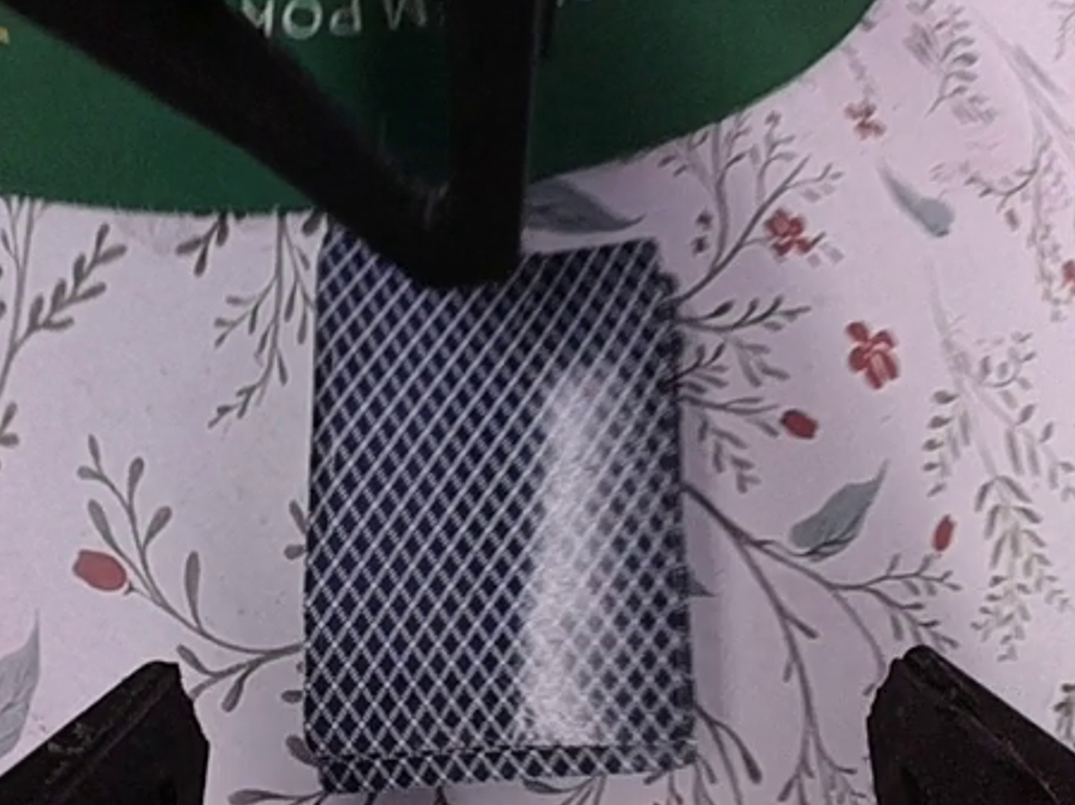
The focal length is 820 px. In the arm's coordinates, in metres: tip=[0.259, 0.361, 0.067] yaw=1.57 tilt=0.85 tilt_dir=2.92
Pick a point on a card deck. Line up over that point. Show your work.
Card deck: at (488, 505)
Where the gripper would land: (503, 696)
Gap right in the picture ≈ -0.003 m
Gap up in the picture ≈ 0.029 m
Picture right, in the arm's axes = (cos(yaw), sin(yaw)) = (cos(1.57), sin(1.57)) = (0.001, 1.000)
Picture up, in the arm's axes = (-sin(yaw), cos(yaw)) = (-1.000, 0.001)
Move = gap right × picture right + gap up × picture up = -0.003 × (0.001, 1.000) + 0.029 × (-1.000, 0.001) = (-0.029, -0.003) m
Target = tip + move = (0.259, 0.361) + (-0.029, -0.003) = (0.230, 0.358) m
Length of the move = √((-0.029)² + (-0.003)²) = 0.029 m
Already lined up (within 0.02 m)? 0.029 ≥ 0.02, so no
